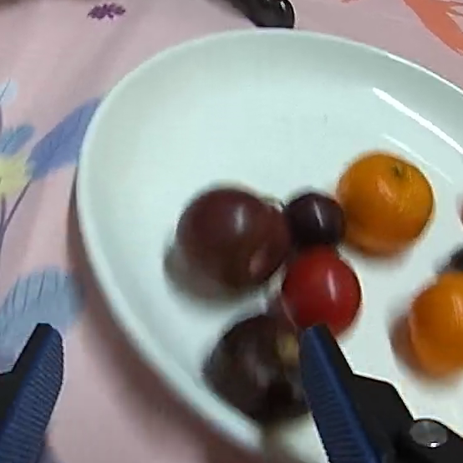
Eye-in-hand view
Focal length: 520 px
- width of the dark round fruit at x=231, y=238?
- about 3.8 cm
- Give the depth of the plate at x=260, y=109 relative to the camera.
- about 27.0 cm
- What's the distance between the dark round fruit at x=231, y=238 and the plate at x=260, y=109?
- about 12.3 cm
